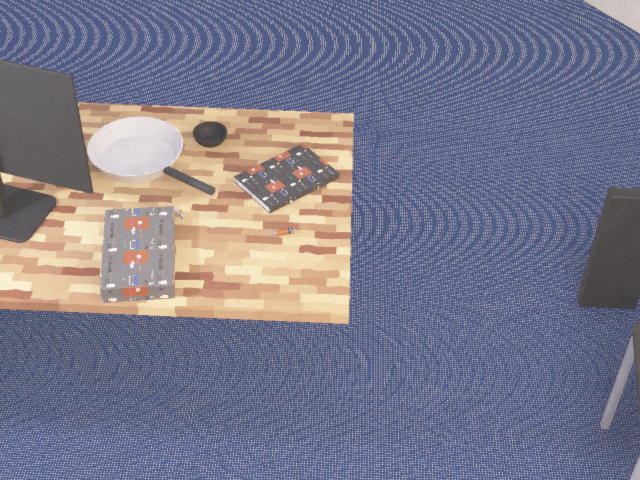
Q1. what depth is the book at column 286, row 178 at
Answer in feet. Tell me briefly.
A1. I'd estimate 8.3 ft.

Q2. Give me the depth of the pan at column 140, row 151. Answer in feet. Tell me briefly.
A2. It's roughly 8.6 ft from the lens.

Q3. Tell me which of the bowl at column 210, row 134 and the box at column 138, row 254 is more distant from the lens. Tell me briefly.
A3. The bowl is further away.

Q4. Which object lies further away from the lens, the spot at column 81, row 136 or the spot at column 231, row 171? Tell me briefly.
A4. It's the spot at column 231, row 171.

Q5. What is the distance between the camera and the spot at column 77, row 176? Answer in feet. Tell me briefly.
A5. I'd say 7.4 ft.

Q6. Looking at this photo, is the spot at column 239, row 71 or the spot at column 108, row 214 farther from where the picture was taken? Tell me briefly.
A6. The spot at column 239, row 71 is further.

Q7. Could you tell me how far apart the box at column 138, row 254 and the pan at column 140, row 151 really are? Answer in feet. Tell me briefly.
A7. About 1.4 ft apart.

